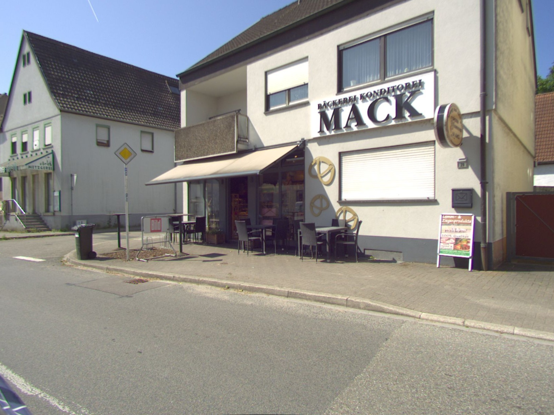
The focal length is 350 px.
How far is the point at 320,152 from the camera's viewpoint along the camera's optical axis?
31.6 feet

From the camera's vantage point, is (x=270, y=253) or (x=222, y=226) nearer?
(x=270, y=253)

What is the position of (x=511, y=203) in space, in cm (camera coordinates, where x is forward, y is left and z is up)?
(782, -518, 9)

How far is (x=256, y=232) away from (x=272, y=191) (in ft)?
7.18

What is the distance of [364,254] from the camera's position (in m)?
8.80

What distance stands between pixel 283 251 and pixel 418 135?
4.69 meters

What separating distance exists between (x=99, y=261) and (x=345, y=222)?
658 centimetres

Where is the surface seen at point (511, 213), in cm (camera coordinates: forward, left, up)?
(786, -521, -14)

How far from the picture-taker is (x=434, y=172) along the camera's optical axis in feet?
25.6

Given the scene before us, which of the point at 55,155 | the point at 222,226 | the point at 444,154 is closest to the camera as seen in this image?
the point at 444,154

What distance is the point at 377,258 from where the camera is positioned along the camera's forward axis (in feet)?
28.2

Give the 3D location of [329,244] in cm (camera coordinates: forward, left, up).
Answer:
(822, -124, -85)

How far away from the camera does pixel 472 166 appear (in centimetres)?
723

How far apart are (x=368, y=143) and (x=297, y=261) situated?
3386 millimetres

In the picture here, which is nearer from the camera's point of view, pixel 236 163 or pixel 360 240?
pixel 360 240

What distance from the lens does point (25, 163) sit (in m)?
20.4

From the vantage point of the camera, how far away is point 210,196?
43.3 ft

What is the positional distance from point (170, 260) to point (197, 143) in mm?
4911

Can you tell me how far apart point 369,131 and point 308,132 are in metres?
1.86

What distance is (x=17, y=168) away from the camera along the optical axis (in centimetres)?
1942

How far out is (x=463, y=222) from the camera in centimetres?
724

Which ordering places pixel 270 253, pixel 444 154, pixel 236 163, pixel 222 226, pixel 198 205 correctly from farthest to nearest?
pixel 198 205 > pixel 222 226 > pixel 236 163 > pixel 270 253 > pixel 444 154

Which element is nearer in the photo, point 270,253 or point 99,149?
point 270,253
